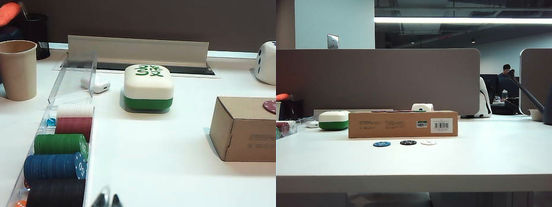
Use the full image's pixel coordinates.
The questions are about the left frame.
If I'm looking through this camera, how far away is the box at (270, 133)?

Roughly 0.354m.

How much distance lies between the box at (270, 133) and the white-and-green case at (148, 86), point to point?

Roughly 0.193m.

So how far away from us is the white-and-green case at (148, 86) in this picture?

Roughly 0.449m.

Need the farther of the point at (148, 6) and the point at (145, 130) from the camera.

The point at (148, 6).

